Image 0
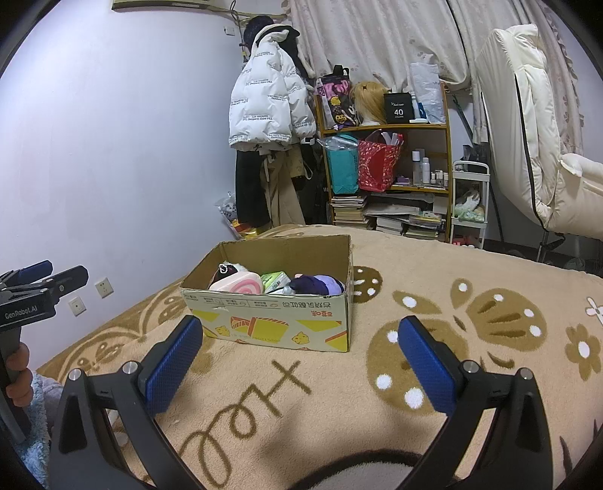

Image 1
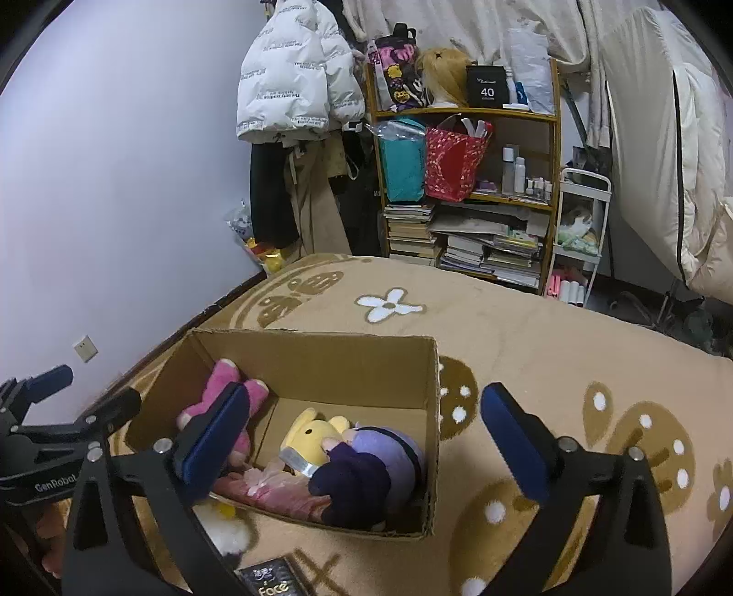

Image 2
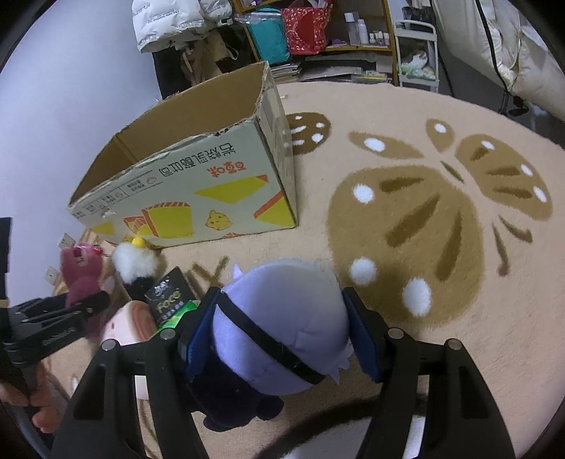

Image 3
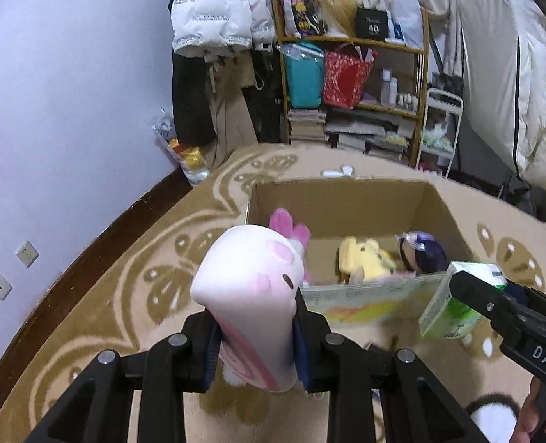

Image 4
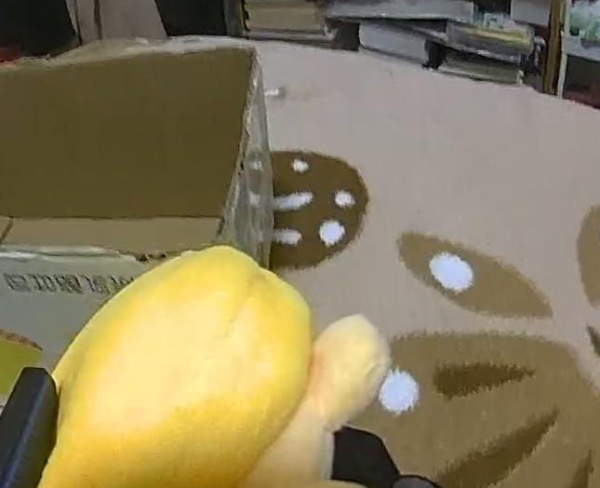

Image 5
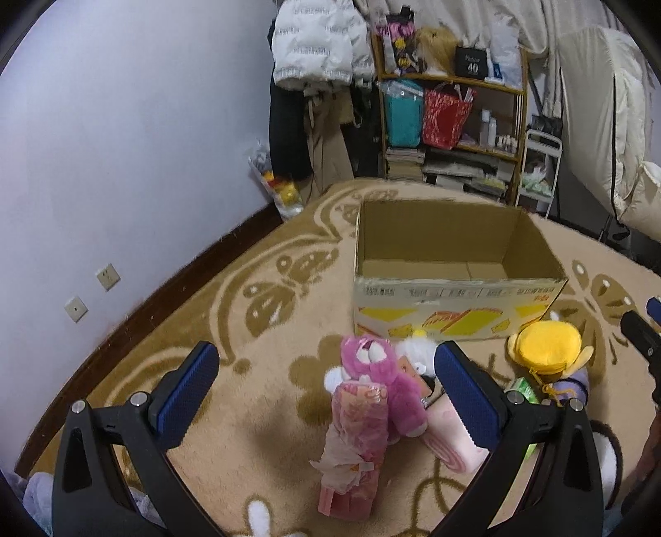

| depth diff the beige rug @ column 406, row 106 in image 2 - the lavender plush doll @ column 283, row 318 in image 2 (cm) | 19.0 |
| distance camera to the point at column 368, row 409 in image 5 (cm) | 18.2 |
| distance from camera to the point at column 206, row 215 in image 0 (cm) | 133.9 |
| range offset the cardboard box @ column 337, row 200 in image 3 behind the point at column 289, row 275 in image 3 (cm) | 20.7 |
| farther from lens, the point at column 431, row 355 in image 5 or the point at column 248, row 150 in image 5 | point at column 248, row 150 in image 5 |
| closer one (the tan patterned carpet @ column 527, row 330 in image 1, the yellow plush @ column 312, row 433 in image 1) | yellow plush |
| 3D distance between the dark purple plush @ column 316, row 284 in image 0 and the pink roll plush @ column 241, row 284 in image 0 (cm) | 11.4 |
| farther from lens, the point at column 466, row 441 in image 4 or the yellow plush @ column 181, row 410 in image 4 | point at column 466, row 441 in image 4 |
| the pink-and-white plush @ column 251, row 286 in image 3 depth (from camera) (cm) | 8.4 |
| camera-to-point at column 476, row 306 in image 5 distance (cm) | 22.1 |
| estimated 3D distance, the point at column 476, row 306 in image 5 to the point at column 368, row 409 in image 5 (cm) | 14.4 |
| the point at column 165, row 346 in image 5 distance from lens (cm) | 31.7 |
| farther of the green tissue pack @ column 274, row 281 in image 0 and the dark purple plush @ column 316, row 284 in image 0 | green tissue pack |
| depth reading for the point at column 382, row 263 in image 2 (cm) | 15.1 |
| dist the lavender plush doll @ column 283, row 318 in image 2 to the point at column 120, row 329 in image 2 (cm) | 13.4 |
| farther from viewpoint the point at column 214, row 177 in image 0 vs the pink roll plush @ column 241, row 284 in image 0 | point at column 214, row 177 in image 0 |
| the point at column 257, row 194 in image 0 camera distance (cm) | 126.9 |
